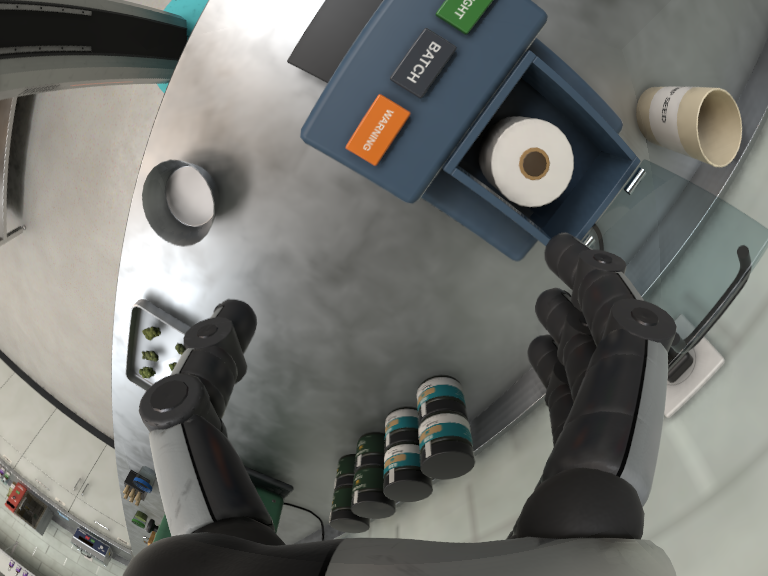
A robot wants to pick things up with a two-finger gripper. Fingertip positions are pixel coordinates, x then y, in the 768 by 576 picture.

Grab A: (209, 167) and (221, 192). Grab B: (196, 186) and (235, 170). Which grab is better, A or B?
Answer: B

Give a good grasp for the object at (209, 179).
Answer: [[205, 185], [226, 173]]

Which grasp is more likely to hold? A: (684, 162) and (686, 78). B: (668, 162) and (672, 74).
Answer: A

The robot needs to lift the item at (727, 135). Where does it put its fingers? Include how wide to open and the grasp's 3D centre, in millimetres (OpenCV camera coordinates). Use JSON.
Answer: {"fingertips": [[697, 165], [701, 82]], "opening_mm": 90, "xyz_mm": [323, -167, 227]}

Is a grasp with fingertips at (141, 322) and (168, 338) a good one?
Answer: Yes

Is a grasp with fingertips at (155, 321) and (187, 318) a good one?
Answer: No

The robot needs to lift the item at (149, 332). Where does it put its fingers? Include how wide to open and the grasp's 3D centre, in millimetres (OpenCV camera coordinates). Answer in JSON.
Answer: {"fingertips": [[146, 318], [163, 338]], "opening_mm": 42, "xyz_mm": [-356, 63, 466]}

